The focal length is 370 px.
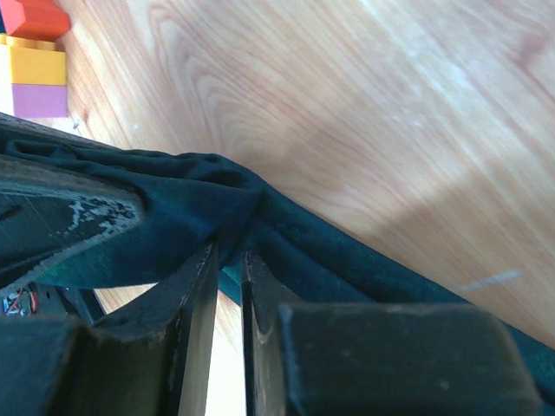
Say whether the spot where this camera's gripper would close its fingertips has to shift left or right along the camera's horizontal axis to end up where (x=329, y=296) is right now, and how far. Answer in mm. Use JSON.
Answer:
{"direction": "right", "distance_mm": 38}

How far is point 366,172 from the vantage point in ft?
0.42

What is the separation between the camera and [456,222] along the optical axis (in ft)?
0.39

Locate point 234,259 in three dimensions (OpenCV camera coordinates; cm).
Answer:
(-1.8, 2.1, 15.1)

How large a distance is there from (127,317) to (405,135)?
0.314 ft

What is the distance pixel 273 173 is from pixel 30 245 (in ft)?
0.29

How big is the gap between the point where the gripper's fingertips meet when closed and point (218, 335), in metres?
0.06

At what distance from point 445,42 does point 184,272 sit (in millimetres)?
100

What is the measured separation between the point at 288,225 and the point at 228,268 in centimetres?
3.3

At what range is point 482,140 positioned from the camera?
4.33 inches

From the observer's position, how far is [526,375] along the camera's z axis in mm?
34

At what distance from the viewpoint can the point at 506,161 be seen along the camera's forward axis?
0.11 m

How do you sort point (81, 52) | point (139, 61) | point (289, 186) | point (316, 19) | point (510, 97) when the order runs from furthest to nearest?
point (81, 52) > point (139, 61) > point (289, 186) > point (316, 19) > point (510, 97)

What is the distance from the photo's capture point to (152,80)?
17.4cm

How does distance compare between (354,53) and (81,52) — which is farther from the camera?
(81,52)

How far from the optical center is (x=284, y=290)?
9.6cm

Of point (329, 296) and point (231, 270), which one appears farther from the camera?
point (231, 270)

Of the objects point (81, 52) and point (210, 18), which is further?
point (81, 52)

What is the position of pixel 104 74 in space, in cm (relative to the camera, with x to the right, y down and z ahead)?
(-9.4, -7.3, 19.2)

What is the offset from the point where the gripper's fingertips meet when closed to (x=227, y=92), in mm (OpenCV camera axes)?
(-1, -65, 4)

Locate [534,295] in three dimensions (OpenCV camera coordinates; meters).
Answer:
(0.072, 0.025, 0.112)

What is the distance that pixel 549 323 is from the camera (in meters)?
0.11

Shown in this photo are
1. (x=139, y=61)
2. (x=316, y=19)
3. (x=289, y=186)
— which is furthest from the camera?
(x=139, y=61)

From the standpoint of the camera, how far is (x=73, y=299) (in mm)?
263

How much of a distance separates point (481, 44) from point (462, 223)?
0.05 m

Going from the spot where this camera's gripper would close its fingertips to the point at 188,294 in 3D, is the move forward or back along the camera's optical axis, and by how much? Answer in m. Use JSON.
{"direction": "back", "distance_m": 0.058}

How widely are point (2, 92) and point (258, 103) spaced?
0.520ft
